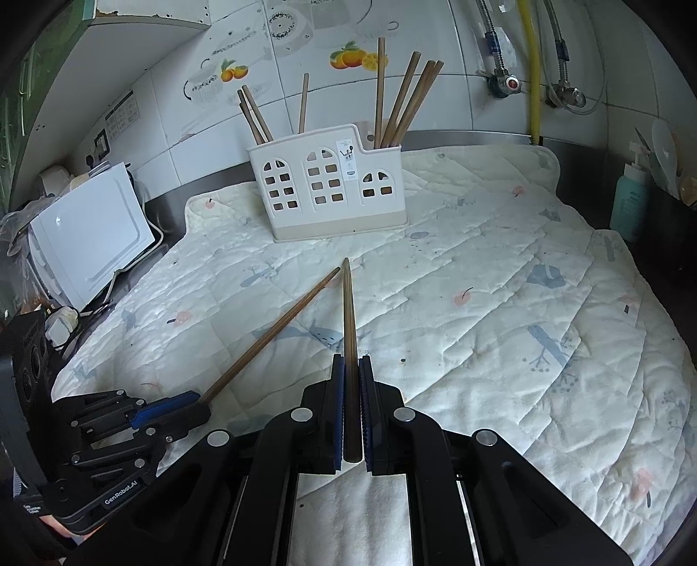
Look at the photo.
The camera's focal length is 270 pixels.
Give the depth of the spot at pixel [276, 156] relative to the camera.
11.5 inches
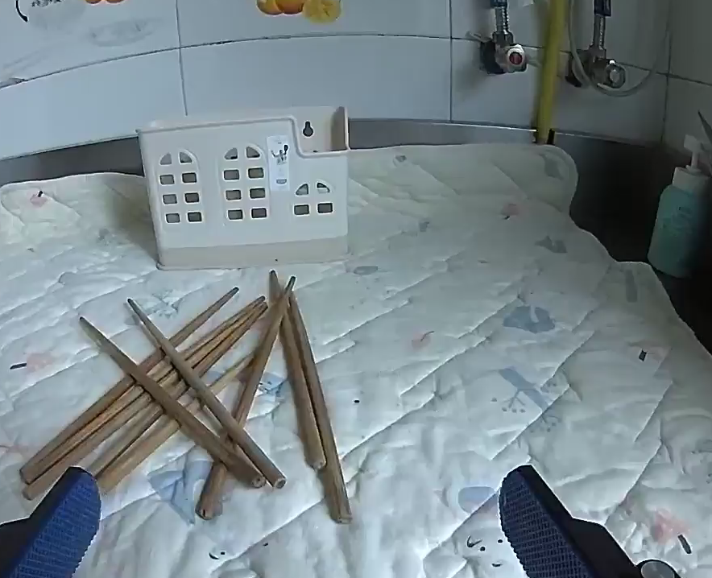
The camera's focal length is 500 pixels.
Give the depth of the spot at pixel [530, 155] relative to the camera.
22.8 inches
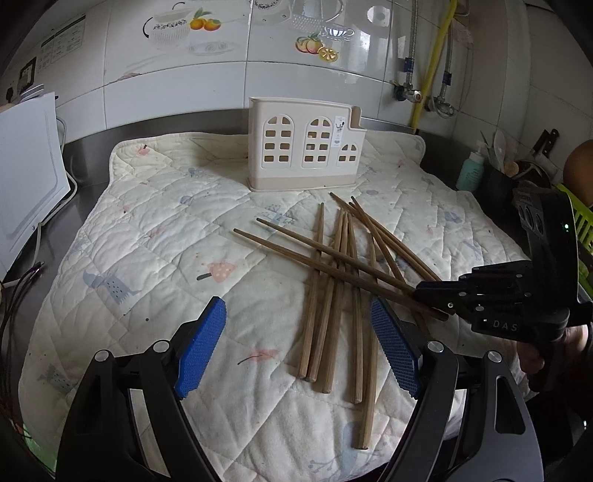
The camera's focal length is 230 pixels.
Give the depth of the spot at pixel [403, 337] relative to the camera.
2.9 inches
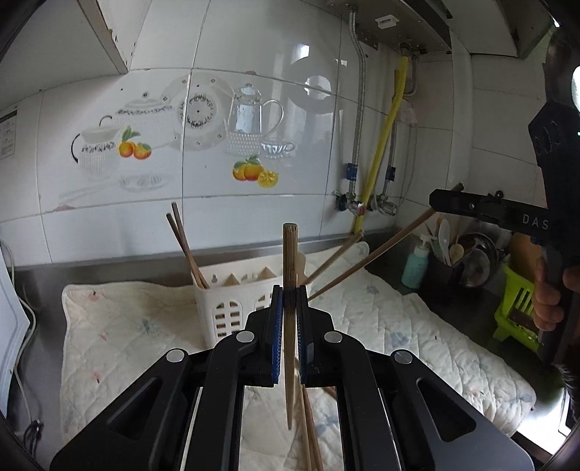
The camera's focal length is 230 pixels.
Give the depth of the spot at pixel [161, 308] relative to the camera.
15.5 inches
